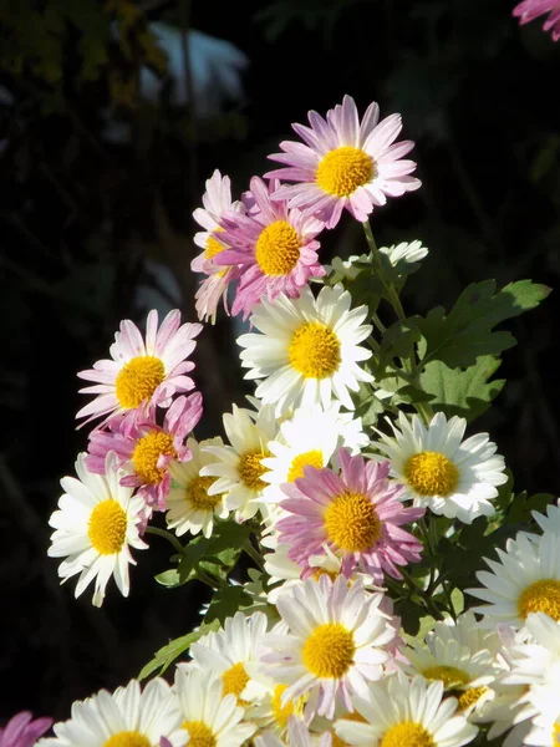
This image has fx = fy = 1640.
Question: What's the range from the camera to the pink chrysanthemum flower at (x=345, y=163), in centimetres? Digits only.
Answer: 56.0

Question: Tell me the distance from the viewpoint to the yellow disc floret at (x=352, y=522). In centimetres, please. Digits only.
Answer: 50.9

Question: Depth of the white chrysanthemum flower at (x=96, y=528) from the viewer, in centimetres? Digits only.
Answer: 56.5

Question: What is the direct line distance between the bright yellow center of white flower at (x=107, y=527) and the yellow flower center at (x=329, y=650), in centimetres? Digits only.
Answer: 10.2

